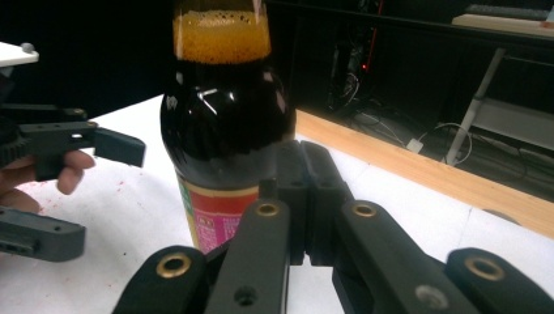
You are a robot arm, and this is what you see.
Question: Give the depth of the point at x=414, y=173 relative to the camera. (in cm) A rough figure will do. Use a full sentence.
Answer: In this image, the depth of the point at x=414, y=173 is roughly 38 centimeters.

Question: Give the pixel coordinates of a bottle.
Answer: x=222, y=131

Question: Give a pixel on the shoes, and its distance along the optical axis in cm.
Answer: I can't see the shoes here.

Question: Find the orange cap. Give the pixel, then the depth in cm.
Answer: I can't see the orange cap here.

